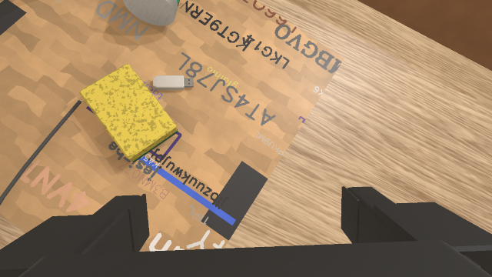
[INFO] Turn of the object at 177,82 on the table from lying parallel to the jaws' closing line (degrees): 2
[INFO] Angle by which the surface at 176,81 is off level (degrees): 0
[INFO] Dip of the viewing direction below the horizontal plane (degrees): 73
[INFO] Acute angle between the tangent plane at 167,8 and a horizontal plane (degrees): 89
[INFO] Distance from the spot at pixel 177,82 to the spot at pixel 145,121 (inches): 3
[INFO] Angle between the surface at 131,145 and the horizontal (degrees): 0
